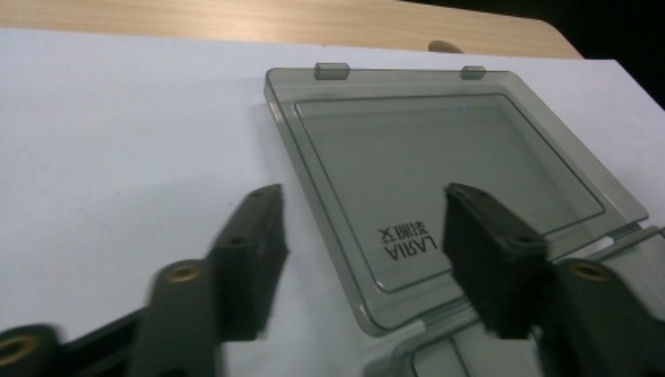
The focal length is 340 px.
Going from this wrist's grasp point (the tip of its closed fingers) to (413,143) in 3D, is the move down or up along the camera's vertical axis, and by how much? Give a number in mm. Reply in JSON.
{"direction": "up", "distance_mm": 35}

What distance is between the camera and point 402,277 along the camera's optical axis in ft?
0.524

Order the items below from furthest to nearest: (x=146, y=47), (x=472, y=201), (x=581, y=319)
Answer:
1. (x=146, y=47)
2. (x=472, y=201)
3. (x=581, y=319)

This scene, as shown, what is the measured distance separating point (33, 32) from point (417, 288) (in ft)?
0.724

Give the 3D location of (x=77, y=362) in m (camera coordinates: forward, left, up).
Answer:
(0.056, 0.042, -0.029)

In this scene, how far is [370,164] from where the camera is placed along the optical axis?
0.191m

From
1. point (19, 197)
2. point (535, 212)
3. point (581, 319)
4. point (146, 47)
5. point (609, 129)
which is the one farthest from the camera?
point (609, 129)

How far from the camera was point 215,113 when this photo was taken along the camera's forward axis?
175mm

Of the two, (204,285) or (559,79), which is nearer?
(204,285)

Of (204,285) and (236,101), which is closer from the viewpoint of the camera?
(204,285)

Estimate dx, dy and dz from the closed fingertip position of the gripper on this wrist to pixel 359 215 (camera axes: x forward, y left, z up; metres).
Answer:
(0.057, -0.004, -0.006)

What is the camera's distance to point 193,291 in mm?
64

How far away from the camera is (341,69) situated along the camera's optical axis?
21.7cm

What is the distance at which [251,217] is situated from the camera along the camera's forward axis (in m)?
0.083

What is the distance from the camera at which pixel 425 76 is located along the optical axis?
0.843ft

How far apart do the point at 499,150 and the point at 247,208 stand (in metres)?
0.208

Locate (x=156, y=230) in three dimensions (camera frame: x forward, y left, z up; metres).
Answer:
(0.137, 0.071, -0.017)

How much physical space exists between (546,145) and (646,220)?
95 mm

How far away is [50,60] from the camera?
159 millimetres

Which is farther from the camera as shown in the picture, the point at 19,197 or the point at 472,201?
the point at 19,197

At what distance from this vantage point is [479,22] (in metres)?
0.395

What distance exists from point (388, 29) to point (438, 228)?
0.717ft

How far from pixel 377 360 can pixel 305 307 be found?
3.6 cm

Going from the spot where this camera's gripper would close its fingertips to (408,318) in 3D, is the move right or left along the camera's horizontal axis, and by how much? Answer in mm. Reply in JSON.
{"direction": "right", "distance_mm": 24}

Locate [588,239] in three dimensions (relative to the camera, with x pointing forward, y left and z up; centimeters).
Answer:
(21.1, -16.0, -3.2)

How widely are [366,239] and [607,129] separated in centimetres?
29.5

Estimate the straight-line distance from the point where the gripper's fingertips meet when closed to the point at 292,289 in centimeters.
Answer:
5.2
